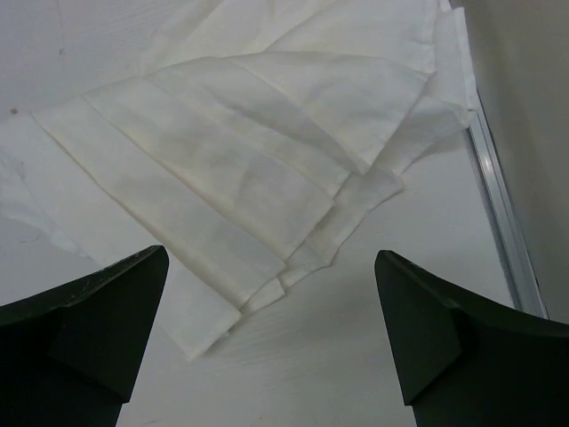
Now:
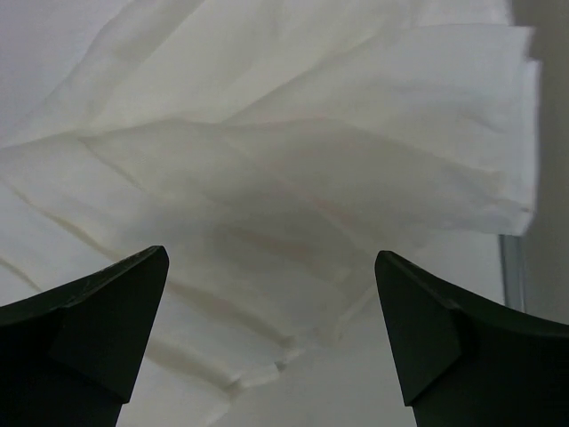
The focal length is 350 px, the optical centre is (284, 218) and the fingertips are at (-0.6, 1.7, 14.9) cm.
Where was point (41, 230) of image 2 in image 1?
[106, 137]
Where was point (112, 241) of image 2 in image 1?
[152, 144]
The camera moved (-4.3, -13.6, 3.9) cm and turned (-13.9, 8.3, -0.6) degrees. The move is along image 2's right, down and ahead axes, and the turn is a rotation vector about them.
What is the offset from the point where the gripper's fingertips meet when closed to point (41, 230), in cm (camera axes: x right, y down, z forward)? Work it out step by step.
In image 1: (106, 137)
Lens distortion: small
Without the rotation = (106, 137) rotated by (13.9, -8.3, 0.6) degrees = (15, 24)
Shift in y = 24 - 230 = -206 px
Pixels from centre = 24 - 218 = -194 px
Depth = (focal length * move down - pixels from centre * move ahead) / shift = (350 * (-13.6) - (-194) * 3.9) / (-206) = (-4760 - (-756.6)) / (-206) = -4003.4 / (-206) = 19.4 cm
Right of the camera ≈ -13.7 cm
Down from the camera ≈ 0.7 cm
Offset = (right, down, depth) - fingertips = (-13.7, 0.7, 19.4) - (-0.6, 1.7, 14.9) = (-13.1, -1.0, 4.5) cm
Between the fingers? no
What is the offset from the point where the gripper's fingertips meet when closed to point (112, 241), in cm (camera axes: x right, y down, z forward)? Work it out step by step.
In image 1: (152, 144)
Lens distortion: small
Without the rotation = (152, 144) rotated by (13.9, -8.3, 0.6) degrees = (76, 37)
Shift in y = 37 - 241 = -204 px
Pixels from centre = 37 - 218 = -181 px
Depth = (focal length * move down - pixels from centre * move ahead) / shift = (350 * (-13.6) - (-181) * 3.9) / (-204) = (-4760 - (-705.9)) / (-204) = -4054.1 / (-204) = 19.9 cm
Right of the camera = (x - centre x) * depth / focal length = (112 - 284) * 19.9 / 350 = -9.8 cm
Down from the camera = (y - centre y) * depth / focal length = (241 - 218) * 19.9 / 350 = 1.3 cm
Offset = (right, down, depth) - fingertips = (-9.8, 1.3, 19.9) - (-0.6, 1.7, 14.9) = (-9.2, -0.4, 5.0) cm
Between the fingers? no
